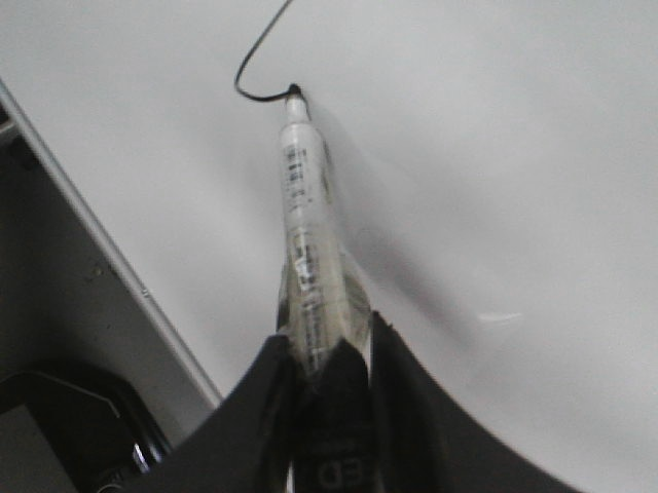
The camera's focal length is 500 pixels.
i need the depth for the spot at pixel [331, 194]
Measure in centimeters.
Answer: The spot at pixel [331, 194] sits about 18.3cm away.
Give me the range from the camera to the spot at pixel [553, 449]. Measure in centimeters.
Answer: Around 16.3cm.
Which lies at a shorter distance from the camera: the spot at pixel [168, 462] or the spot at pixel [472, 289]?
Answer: The spot at pixel [168, 462] is nearer.
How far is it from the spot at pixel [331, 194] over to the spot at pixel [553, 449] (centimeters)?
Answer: Somewhere around 11.1cm.
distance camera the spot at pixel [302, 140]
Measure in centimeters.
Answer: About 16.2cm from the camera.
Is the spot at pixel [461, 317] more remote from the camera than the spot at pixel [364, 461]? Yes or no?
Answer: yes
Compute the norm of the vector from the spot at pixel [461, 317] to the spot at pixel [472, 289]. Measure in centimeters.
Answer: approx 1.1cm
